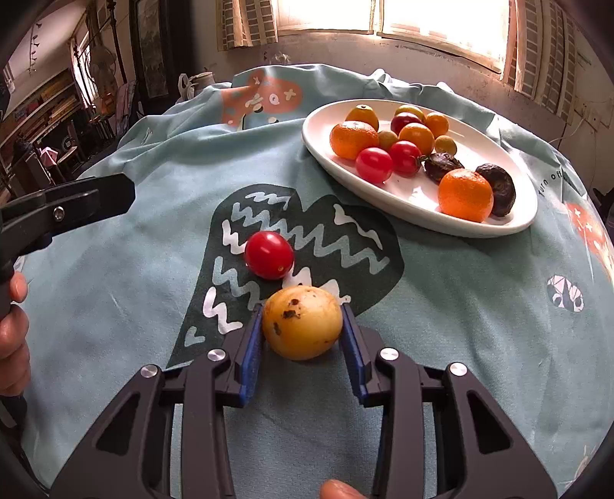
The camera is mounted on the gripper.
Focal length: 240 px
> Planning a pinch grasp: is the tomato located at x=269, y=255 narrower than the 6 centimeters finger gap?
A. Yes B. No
A.
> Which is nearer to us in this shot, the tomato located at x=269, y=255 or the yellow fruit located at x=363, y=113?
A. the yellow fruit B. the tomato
B.
